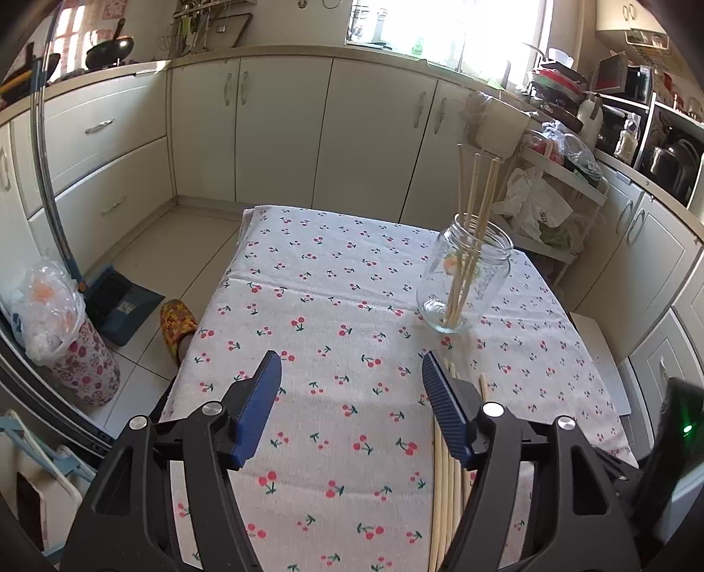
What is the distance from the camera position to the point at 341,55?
27.08 inches

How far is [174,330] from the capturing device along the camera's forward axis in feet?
1.906

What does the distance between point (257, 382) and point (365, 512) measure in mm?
143

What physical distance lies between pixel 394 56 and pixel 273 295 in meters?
0.908

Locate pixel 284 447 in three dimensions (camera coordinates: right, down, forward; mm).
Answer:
(-48, 119, 171)

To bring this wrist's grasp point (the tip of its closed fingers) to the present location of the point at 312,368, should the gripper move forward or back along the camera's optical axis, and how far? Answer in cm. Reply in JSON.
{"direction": "forward", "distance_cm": 9.9}

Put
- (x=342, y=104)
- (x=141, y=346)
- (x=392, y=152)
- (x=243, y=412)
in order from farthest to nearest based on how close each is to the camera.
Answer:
(x=392, y=152)
(x=342, y=104)
(x=141, y=346)
(x=243, y=412)

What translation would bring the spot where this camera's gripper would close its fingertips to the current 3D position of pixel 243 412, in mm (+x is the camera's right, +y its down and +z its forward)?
(-33, 4, -58)

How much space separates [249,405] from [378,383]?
0.563 feet

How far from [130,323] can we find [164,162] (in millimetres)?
805

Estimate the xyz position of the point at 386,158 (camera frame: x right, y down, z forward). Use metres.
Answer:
(0.137, -0.479, 0.934)

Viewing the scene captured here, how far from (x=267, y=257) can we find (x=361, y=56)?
33.27 inches

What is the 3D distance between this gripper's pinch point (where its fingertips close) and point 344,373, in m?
0.111

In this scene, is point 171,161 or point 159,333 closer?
point 159,333

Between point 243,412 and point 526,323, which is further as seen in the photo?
point 526,323

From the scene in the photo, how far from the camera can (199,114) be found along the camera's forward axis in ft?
2.810

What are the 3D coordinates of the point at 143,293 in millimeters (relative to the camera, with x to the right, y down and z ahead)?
(-697, 25, 720)

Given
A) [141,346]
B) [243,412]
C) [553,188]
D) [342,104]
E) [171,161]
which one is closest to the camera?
[243,412]

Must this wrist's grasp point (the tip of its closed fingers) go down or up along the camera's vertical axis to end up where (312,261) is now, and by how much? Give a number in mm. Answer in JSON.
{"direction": "up", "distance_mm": 66}

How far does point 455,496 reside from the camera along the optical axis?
15.3 centimetres

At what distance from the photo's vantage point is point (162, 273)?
841 millimetres

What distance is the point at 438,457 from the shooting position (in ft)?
0.589

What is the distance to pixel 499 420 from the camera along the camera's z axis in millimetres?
65

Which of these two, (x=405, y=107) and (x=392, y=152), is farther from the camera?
(x=392, y=152)

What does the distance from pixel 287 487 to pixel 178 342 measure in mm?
569

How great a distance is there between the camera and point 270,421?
7.25 inches

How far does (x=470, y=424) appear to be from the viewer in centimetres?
6.8
